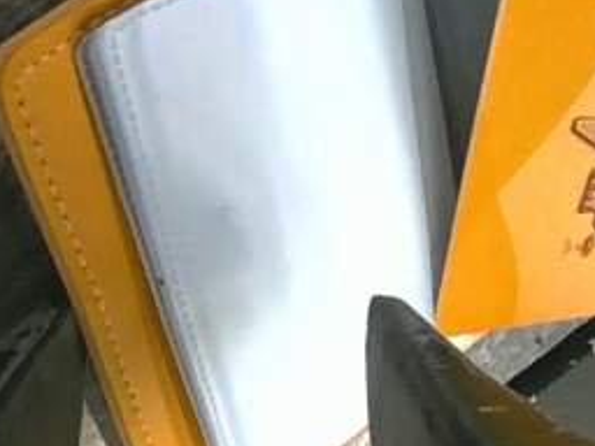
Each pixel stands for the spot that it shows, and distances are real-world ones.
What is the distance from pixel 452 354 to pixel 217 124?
4.6cm

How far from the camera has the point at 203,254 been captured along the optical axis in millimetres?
147

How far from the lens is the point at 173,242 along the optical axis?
0.471ft

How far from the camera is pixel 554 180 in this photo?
17.4 centimetres

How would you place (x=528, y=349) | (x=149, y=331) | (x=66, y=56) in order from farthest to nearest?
(x=528, y=349), (x=149, y=331), (x=66, y=56)

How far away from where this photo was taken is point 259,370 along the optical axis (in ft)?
0.531

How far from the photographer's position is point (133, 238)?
14.1 centimetres

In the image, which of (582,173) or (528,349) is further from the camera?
(528,349)

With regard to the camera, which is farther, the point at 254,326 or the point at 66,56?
the point at 254,326

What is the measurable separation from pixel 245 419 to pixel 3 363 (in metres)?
0.056

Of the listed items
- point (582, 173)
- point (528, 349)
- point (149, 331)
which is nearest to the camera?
point (149, 331)

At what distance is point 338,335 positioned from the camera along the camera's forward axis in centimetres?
17.1

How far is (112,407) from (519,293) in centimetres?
8.0

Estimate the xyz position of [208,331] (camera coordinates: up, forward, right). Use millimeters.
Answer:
(-16, 153, -14)

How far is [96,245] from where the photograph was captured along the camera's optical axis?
13.9 cm

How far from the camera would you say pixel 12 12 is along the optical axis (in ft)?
0.433

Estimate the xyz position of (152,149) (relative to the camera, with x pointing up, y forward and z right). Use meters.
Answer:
(0.010, 0.136, -0.020)

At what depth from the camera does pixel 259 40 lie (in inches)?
5.58

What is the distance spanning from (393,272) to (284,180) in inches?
1.29

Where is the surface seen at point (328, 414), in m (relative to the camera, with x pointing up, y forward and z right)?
(-0.033, 0.176, 0.005)

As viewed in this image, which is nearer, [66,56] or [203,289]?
[66,56]

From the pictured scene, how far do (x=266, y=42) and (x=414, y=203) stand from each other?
4.5 cm
